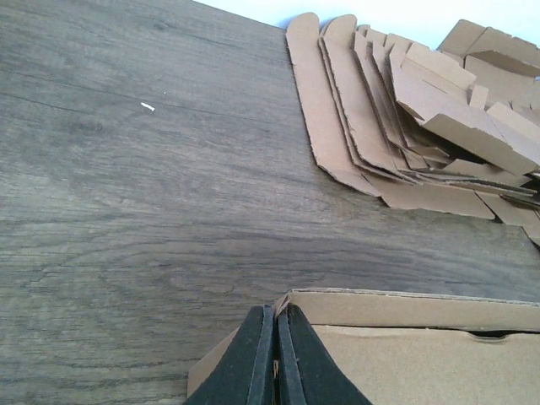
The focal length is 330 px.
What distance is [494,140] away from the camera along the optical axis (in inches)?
13.35

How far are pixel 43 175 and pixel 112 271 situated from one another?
0.094 m

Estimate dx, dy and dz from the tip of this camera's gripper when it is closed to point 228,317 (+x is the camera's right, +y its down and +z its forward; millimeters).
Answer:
(-33, 46, 142)

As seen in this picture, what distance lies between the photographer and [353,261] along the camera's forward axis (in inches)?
12.04

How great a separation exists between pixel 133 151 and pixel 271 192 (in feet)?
0.420

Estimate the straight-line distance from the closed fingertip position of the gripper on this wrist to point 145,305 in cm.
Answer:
15.7

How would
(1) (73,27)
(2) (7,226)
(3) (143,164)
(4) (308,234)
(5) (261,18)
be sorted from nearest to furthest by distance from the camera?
(2) (7,226), (3) (143,164), (4) (308,234), (1) (73,27), (5) (261,18)

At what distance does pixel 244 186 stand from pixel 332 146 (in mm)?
129

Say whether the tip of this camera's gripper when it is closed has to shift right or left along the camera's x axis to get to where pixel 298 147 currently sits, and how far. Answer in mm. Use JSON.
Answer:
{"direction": "right", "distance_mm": 27}

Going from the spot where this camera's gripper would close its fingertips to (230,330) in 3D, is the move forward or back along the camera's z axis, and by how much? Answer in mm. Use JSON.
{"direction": "forward", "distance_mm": 138}

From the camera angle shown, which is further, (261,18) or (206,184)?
(261,18)

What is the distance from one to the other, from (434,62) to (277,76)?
30.8 centimetres

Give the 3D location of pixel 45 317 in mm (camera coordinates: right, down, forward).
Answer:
(-138, 68, 198)

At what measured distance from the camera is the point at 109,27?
0.367m

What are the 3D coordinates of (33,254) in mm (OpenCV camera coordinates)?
(-157, 32, 214)

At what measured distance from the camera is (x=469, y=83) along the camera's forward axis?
22.17 inches

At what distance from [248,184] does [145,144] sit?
0.325ft

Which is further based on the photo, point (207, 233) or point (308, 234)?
point (308, 234)

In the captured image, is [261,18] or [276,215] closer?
[276,215]

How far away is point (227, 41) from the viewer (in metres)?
0.435

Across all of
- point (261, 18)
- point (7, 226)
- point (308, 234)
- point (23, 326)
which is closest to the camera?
point (23, 326)

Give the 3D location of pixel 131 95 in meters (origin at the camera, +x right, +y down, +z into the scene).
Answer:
(-0.139, -0.107, 0.321)

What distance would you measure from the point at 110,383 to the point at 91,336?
0.100 ft

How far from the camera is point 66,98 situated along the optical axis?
0.292 meters

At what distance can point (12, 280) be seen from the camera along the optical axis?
20.2cm

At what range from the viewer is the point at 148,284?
0.755ft

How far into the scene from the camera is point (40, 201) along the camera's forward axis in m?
0.235
